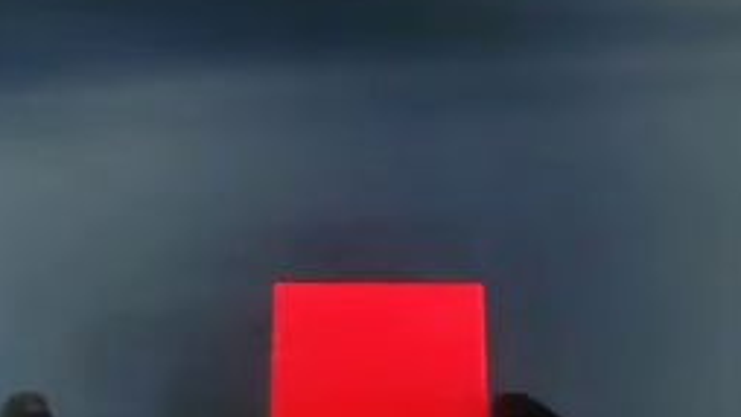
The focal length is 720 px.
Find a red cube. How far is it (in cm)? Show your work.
Pixel: (377, 365)
Endpoints: (272, 398), (488, 398)
Size in pixels = 488 − 272 = 216 px
Physical size ≈ 3.0 cm
Distance = focal length × physical size ÷ size in pixels = 720 × 3.0 ÷ 216 = 10.0 cm
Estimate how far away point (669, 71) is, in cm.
14.9
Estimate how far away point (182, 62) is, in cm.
13.9
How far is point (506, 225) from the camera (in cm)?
13.7
